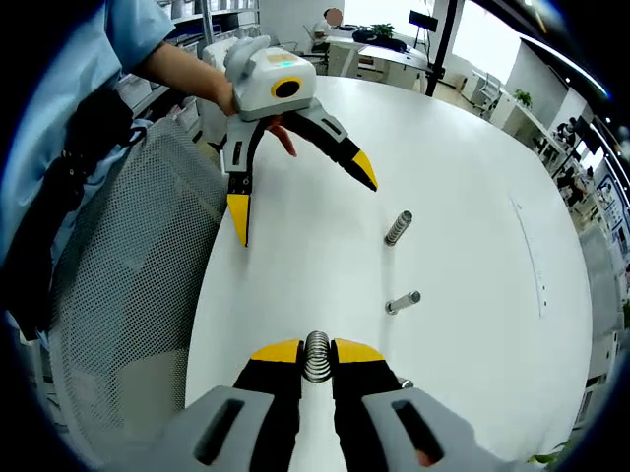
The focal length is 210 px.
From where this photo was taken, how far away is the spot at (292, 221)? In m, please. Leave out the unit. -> 0.26
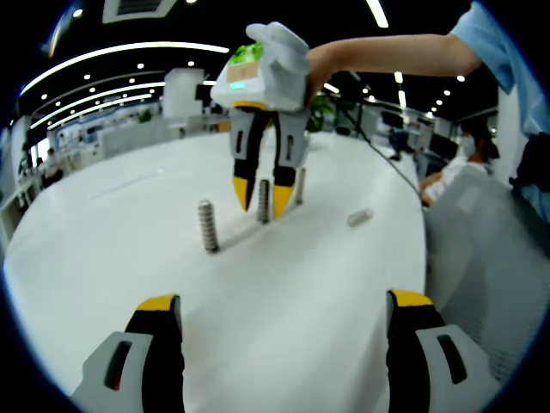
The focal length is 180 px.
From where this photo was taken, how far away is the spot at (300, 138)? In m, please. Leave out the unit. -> 0.17
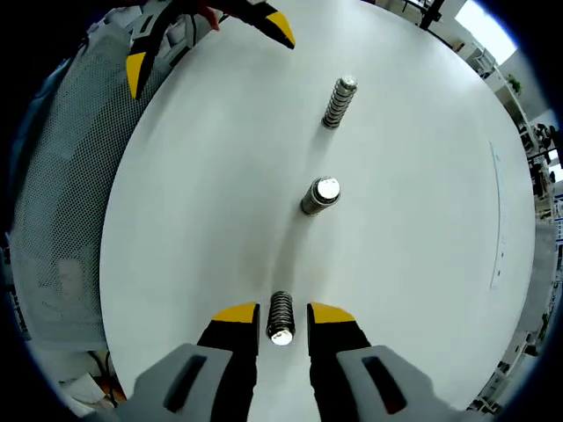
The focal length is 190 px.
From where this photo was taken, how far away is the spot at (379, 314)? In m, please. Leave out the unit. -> 0.14
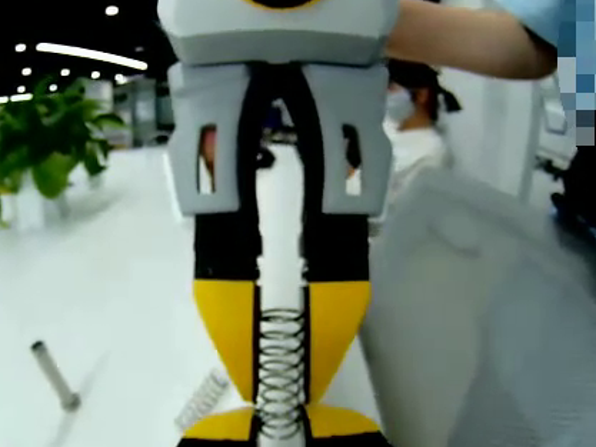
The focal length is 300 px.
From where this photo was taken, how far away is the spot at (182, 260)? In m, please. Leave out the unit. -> 0.36
